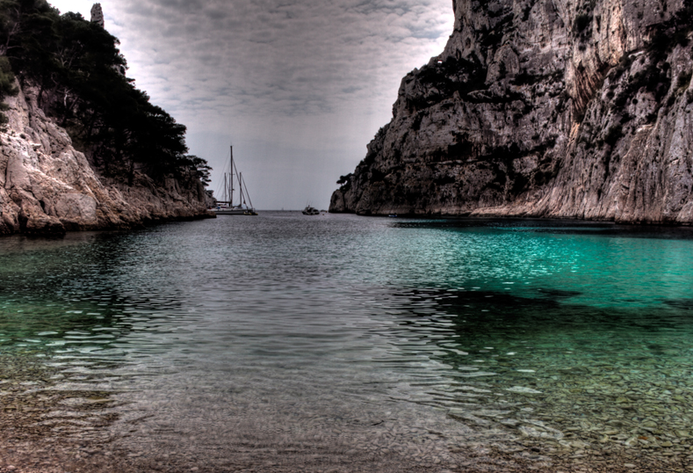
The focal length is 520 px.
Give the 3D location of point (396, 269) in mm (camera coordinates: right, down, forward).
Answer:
(2175, 1445, 22901)

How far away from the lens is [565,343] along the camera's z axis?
32.9 ft

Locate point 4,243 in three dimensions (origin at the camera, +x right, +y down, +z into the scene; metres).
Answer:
(-20.55, 0.40, 30.40)

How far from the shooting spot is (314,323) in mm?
11591

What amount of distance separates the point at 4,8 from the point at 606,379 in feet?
175

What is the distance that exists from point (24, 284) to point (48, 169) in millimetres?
31646

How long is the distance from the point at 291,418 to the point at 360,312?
739 cm

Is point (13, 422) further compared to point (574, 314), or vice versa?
point (574, 314)

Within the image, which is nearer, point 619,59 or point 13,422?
point 13,422

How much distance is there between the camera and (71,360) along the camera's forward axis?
825 centimetres

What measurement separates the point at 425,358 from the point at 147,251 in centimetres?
2432

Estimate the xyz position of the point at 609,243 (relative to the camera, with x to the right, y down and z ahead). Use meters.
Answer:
(17.23, 0.49, 34.82)

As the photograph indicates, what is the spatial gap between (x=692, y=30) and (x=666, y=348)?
229 ft

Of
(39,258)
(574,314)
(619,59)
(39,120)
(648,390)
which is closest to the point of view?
(648,390)

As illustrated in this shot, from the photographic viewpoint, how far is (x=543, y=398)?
6.72 m

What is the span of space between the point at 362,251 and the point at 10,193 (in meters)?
27.6

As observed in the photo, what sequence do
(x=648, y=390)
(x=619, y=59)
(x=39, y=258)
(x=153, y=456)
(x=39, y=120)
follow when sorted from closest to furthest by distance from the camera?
(x=153, y=456) < (x=648, y=390) < (x=39, y=258) < (x=39, y=120) < (x=619, y=59)

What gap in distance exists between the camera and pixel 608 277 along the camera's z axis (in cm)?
1986

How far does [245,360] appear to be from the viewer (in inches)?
333

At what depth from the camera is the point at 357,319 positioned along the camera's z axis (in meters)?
12.2

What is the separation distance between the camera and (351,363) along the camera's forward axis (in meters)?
8.44

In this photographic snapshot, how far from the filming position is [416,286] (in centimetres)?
1789

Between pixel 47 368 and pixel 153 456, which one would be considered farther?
pixel 47 368
